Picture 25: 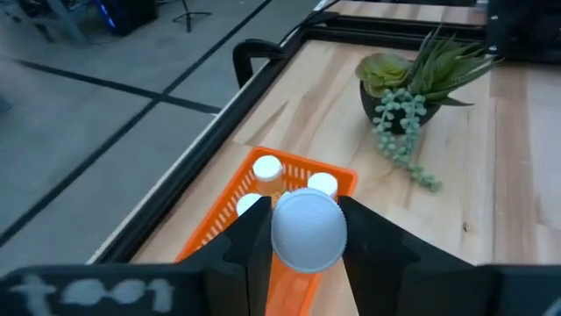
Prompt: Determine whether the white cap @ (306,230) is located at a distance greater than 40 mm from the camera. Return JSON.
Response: {"answer": true}

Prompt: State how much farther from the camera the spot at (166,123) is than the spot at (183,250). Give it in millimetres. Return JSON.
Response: {"answer_mm": 1467}

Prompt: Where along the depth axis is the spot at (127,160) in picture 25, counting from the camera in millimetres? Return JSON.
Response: {"answer_mm": 1536}

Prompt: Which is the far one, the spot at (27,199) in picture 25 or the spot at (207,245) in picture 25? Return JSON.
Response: {"answer": "spot at (27,199) in picture 25"}

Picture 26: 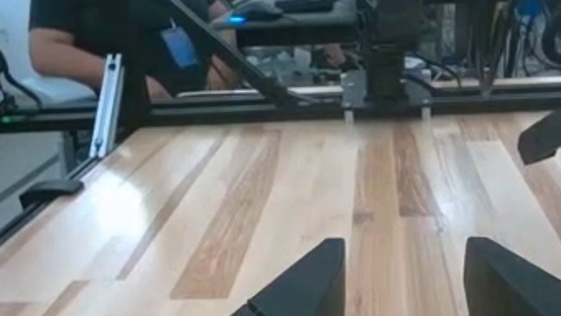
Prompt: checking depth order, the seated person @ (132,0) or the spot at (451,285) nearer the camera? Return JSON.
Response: {"answer": "spot at (451,285)"}

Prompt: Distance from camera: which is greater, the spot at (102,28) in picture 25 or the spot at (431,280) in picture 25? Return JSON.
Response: {"answer": "spot at (102,28) in picture 25"}

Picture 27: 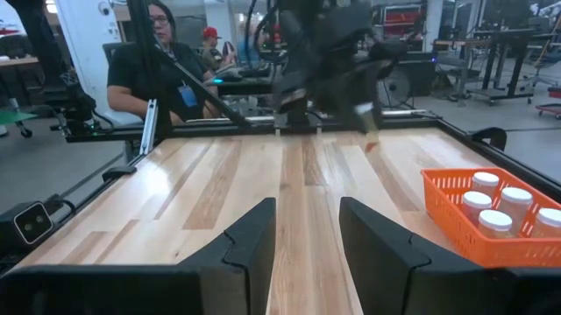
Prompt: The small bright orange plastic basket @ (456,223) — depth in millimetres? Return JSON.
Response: {"answer_mm": 325}

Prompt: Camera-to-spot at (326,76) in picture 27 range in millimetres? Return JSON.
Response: {"answer_mm": 339}

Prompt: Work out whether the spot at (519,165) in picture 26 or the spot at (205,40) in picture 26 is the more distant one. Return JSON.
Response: {"answer": "spot at (205,40) in picture 26"}

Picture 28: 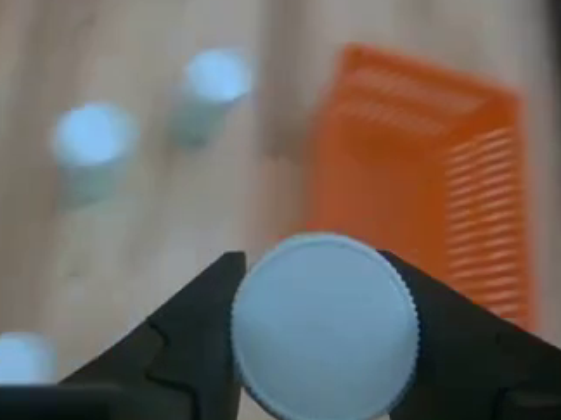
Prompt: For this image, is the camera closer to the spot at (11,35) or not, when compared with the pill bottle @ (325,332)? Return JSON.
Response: {"answer": false}

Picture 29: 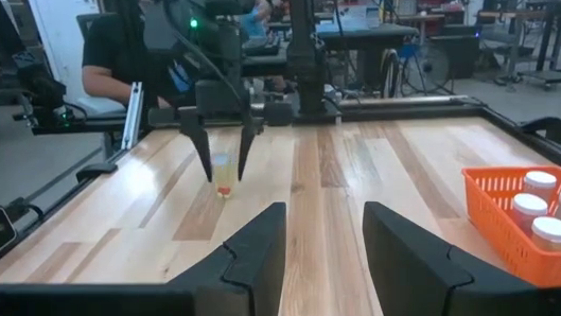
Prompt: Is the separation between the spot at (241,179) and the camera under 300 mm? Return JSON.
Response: {"answer": false}

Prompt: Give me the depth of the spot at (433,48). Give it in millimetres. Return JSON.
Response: {"answer_mm": 3334}

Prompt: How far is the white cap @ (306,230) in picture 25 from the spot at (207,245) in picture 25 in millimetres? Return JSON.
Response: {"answer_mm": 33}

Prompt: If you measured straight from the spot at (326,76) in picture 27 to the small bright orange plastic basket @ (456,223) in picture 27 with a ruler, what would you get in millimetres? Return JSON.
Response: {"answer_mm": 227}

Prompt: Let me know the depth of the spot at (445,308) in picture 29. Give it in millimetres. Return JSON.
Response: {"answer_mm": 59}

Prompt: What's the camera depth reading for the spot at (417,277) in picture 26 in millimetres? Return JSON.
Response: {"answer_mm": 396}

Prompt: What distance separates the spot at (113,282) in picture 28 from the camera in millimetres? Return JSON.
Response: {"answer_mm": 267}

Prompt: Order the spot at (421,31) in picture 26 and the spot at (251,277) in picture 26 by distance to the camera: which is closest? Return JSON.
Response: {"answer": "spot at (251,277) in picture 26"}

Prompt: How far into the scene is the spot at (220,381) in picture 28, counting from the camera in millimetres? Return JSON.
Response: {"answer_mm": 74}

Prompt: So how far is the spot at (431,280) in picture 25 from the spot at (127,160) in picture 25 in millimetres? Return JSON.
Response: {"answer_mm": 1722}

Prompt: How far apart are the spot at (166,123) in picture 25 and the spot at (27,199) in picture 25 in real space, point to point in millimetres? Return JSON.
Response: {"answer_mm": 787}

